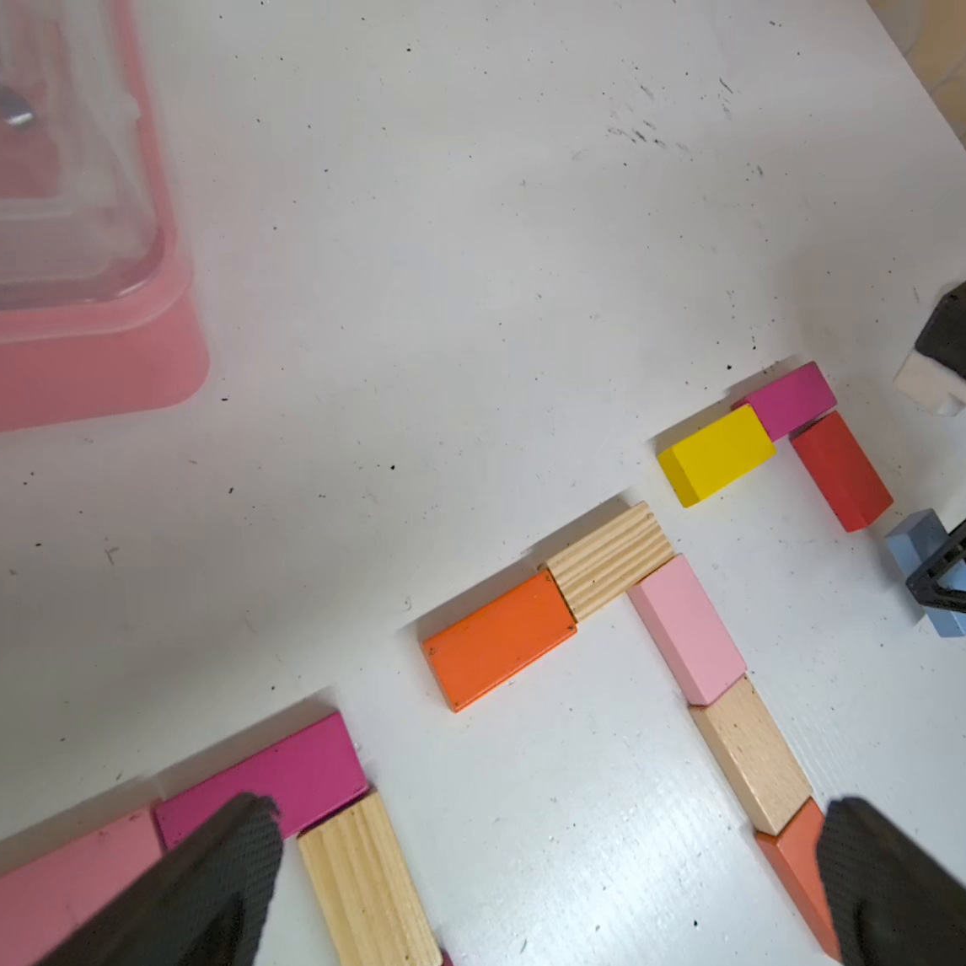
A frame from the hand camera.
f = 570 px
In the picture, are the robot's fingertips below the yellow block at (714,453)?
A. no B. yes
B
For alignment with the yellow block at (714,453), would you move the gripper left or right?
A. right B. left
A
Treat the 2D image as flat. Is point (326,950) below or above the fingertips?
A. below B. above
A
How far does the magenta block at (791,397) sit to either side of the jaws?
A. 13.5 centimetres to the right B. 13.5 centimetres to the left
A
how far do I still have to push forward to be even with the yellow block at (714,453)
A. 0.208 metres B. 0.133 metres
A
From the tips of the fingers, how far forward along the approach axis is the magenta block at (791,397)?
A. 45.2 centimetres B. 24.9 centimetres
B
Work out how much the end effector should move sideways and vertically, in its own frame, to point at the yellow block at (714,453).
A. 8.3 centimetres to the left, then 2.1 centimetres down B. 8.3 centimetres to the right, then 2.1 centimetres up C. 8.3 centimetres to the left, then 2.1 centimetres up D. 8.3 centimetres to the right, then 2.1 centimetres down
D
